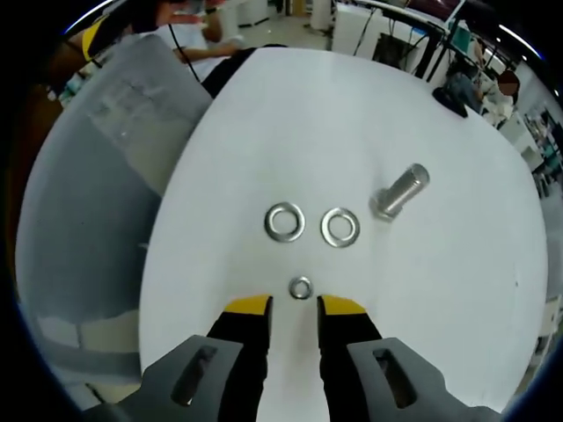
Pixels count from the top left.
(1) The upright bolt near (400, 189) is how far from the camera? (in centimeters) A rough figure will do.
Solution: 12 cm
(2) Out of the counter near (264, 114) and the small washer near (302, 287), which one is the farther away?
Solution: The counter
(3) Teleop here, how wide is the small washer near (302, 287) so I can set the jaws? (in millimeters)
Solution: 19 mm
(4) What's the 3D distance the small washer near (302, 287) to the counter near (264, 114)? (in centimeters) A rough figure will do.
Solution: 20 cm
